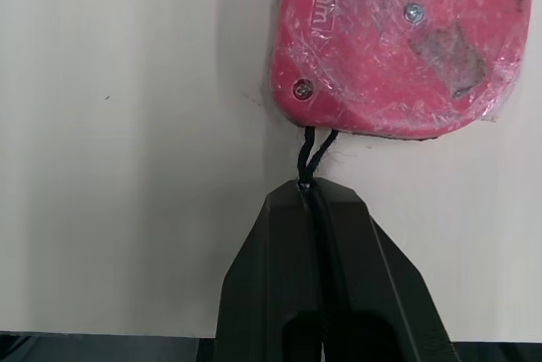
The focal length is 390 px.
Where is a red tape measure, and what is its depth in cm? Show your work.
Position in the image: (399, 25)
Opposite edges: (277, 27), (528, 27)
Size in the image = 528 - 277 = 251 px
Actual size ~ 5.7 cm
Distance = focal length * actual size / size in the image = 390 * 5.7 / 251 = 8.9 cm
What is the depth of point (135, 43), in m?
0.100
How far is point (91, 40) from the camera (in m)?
0.100
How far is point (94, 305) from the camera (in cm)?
10.5
